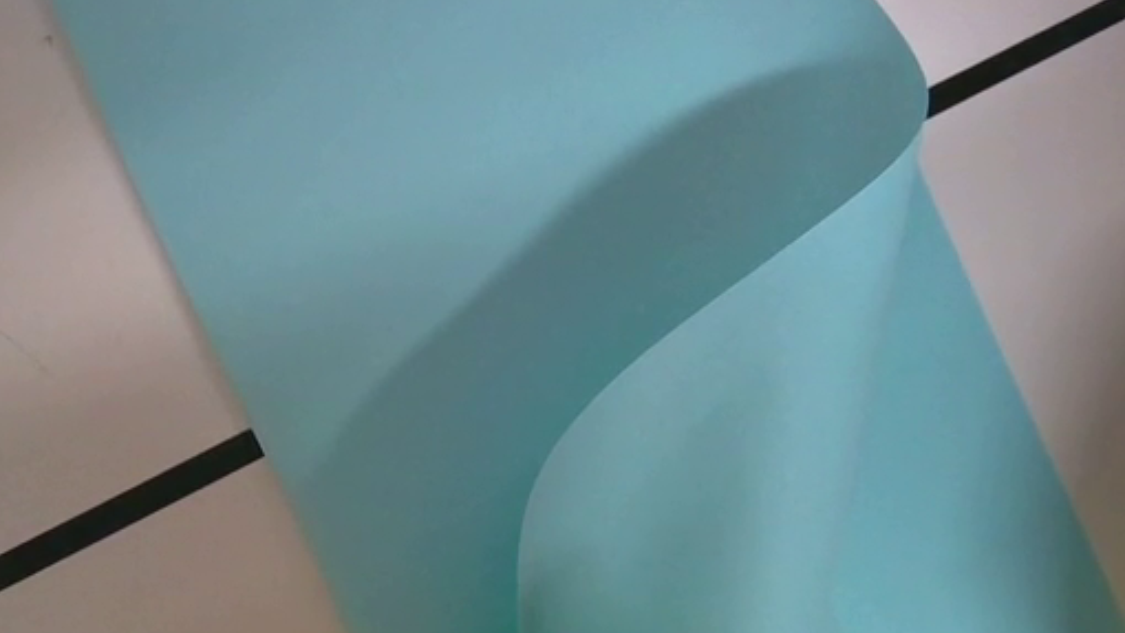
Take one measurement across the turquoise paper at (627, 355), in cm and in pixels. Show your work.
True span ≈ 9.6 cm
Endpoints: (296, 502), (935, 220)
Span in pixels = sqrt((935 - 296)^2 + (502 - 220)^2) = 698 px
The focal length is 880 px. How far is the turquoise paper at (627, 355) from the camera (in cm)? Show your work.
Distance = focal length * true span / span in pixels = 880 * 9.6 / 698 = 12.1 cm
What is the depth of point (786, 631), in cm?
10.3
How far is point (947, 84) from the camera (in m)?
0.125
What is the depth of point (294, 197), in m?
0.112
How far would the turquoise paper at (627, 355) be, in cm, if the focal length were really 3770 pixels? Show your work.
Distance = focal length * true span / span in pixels = 3770 * 9.6 / 698 = 51.9 cm
